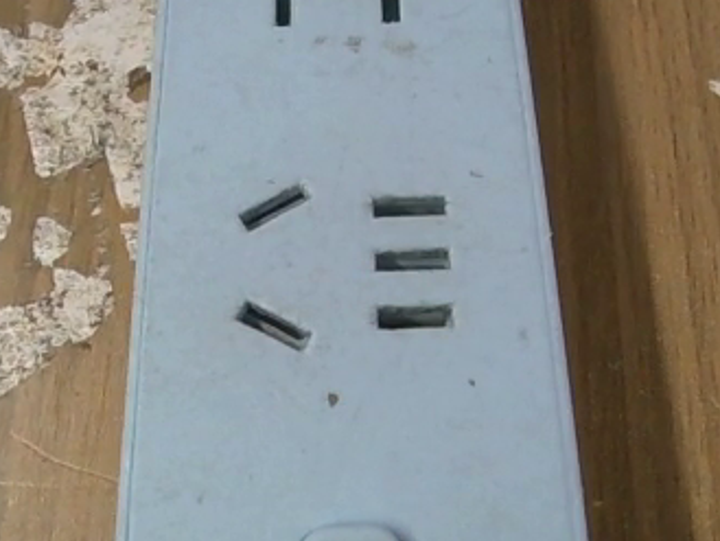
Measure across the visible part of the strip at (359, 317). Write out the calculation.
Real size ≈ 4.6 cm
Edge pixels: (134, 317), (561, 317)
Size in pixels = 561 − 134 = 427 px
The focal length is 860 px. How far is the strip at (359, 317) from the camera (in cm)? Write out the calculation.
Depth = focal length × real size ÷ size in pixels = 860 × 4.6 ÷ 427 = 9.3 cm
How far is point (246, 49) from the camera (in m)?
0.105
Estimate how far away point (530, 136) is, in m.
0.099
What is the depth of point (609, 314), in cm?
11.5
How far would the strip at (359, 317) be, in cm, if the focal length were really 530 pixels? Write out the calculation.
Depth = focal length × real size ÷ size in pixels = 530 × 4.6 ÷ 427 = 5.7 cm
